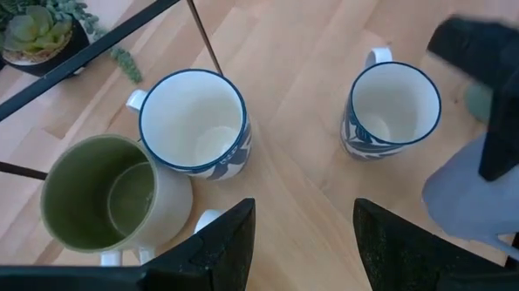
<question>Is the handle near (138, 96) closer to the right or left edge of the photo?
A) right
B) left</question>
<answer>B</answer>
<question>Which side of the frame, right or left, would you cut away to lose the green mug near (116, 200) while keeping the white mug near (206, 117)?
A) right
B) left</question>
<answer>B</answer>
<question>Pushing the green mug near (116, 200) over toward the white mug near (206, 117): right or left, camera view?
A) left
B) right</question>
<answer>B</answer>
